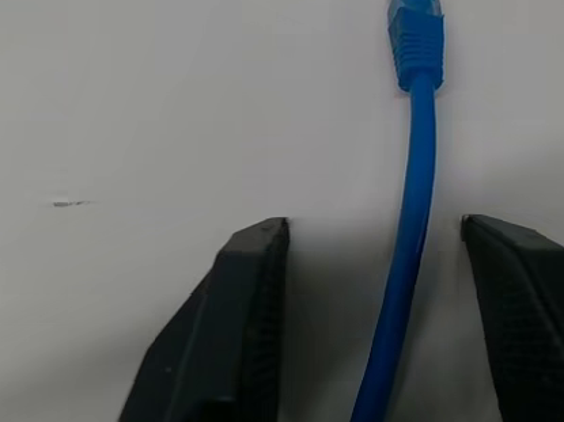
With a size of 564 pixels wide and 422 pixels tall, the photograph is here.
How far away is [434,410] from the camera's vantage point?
89mm

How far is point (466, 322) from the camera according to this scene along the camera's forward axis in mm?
94

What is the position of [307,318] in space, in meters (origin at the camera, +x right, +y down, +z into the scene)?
(0.005, 0.019, 0.096)

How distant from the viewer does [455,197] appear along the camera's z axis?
0.10 meters

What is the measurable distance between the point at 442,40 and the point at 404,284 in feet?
0.16

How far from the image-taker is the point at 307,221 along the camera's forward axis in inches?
3.98

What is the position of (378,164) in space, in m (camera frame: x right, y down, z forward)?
(0.019, -0.009, 0.104)

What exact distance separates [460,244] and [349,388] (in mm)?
33

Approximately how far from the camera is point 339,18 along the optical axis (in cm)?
11.7

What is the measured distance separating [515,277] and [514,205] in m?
0.03

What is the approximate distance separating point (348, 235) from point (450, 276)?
0.02 metres

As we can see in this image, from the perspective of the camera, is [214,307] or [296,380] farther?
[296,380]

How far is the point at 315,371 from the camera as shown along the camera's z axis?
0.09 m

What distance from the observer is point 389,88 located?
110 mm

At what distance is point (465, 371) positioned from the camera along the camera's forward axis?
91 millimetres

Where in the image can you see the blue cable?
(405,228)

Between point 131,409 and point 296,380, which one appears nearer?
point 131,409

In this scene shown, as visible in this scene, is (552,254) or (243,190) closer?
(552,254)
